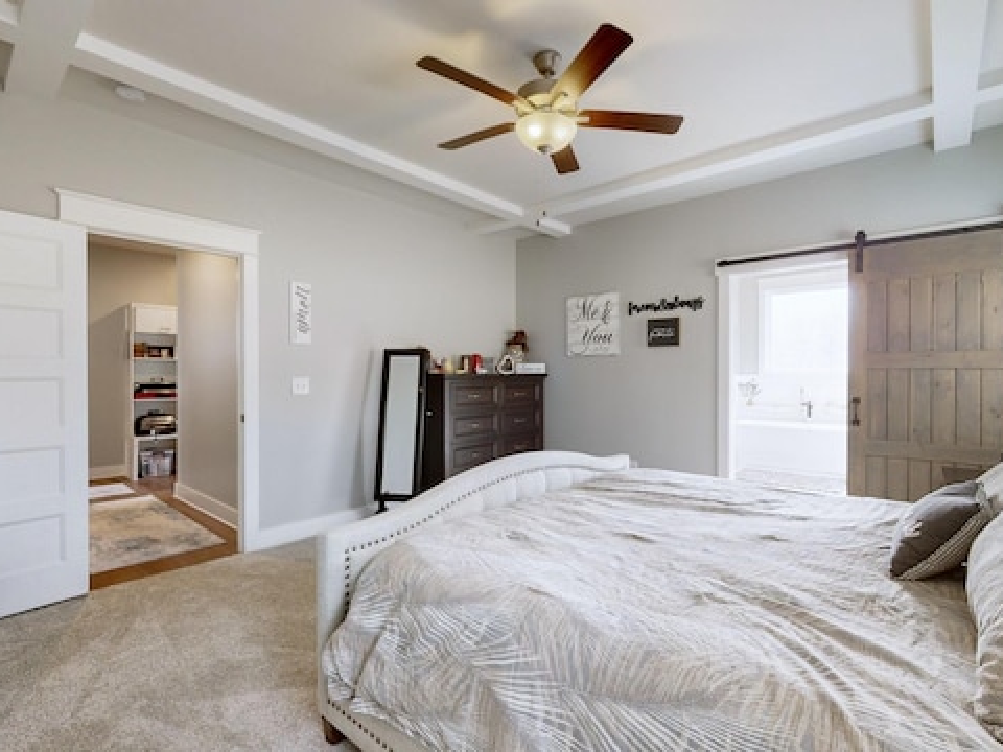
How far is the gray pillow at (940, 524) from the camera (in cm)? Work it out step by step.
Endpoints: (897, 525), (985, 525)
Physical size ≈ 23.1 cm
Size in pixels = 985 − 897 = 88 px
Focal length ≈ 550 px
Depth = focal length × physical size ÷ size in pixels = 550 × 23.1 ÷ 88 = 144.4 cm
